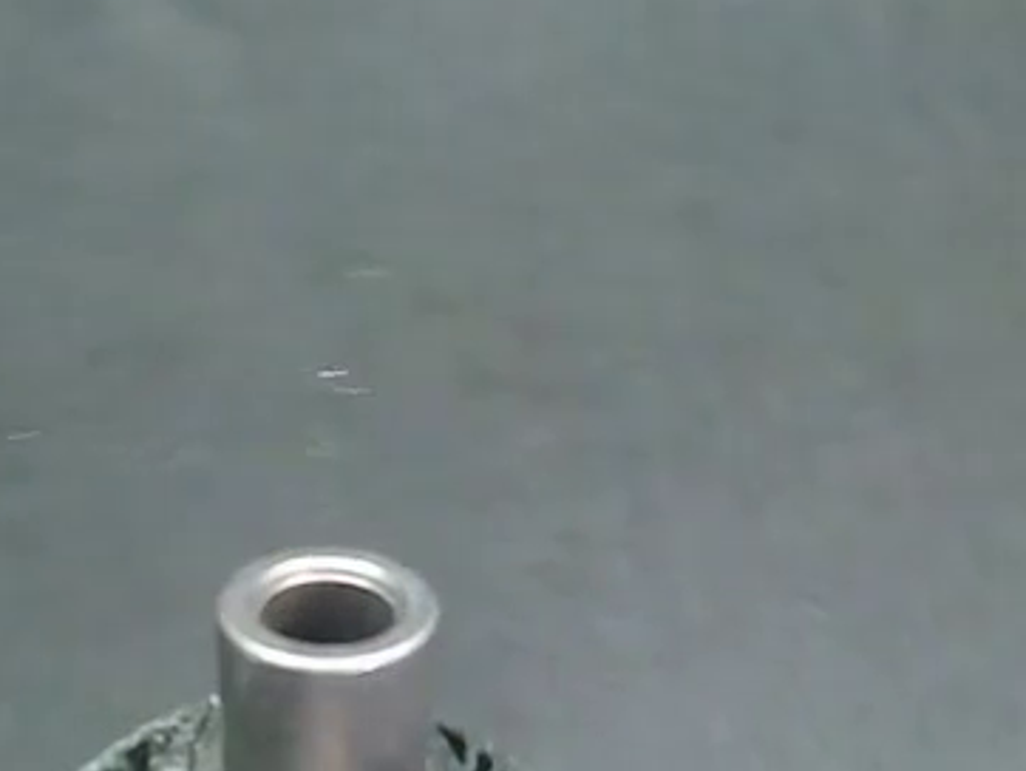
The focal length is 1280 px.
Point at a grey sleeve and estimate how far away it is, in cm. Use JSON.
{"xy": [324, 741], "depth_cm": 11.1}
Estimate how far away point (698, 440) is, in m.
0.25
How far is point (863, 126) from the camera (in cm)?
25.5
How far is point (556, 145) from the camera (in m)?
0.24
